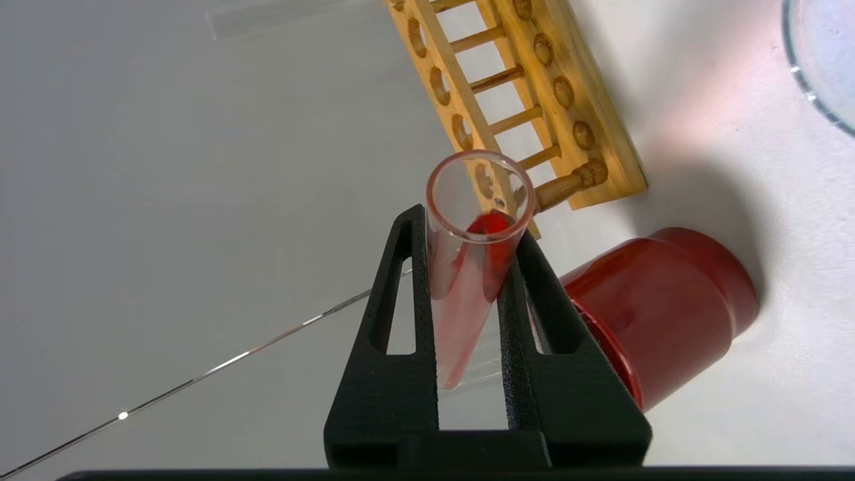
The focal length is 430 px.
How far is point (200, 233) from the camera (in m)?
0.394
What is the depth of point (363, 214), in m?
0.429
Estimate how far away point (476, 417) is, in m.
0.449
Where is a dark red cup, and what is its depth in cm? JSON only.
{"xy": [668, 300], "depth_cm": 20.6}
